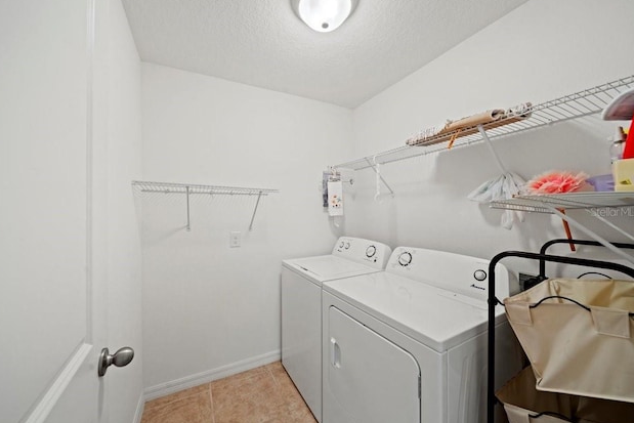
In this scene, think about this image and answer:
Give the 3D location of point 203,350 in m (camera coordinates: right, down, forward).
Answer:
(-0.92, 1.13, 1.91)

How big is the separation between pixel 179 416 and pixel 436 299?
186 cm

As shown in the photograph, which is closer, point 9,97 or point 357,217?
point 9,97

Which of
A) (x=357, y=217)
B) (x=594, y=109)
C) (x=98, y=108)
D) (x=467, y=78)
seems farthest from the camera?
(x=357, y=217)

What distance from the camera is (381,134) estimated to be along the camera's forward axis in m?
2.30

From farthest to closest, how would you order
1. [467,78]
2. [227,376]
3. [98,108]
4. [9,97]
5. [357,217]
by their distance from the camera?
[357,217]
[227,376]
[467,78]
[98,108]
[9,97]

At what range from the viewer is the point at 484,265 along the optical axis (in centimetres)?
128

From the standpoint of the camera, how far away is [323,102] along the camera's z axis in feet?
8.25

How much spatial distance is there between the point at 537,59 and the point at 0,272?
2.11 meters

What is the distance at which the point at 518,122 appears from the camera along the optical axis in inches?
49.7

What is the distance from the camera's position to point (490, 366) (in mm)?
900

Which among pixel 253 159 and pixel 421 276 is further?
pixel 253 159

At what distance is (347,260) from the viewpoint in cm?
218

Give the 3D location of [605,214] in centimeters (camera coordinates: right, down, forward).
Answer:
(131, 1, 109)

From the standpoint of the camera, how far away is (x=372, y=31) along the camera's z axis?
1.53 meters

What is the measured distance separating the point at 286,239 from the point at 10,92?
6.50 ft

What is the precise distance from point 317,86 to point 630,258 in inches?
85.8

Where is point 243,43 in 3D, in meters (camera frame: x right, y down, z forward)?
(-0.51, -1.16, 1.62)

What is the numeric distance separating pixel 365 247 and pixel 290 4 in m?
1.75

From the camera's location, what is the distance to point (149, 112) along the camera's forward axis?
1.77m

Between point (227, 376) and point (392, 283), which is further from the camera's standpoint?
point (227, 376)

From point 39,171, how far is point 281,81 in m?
2.00

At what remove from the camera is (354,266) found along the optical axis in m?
1.95
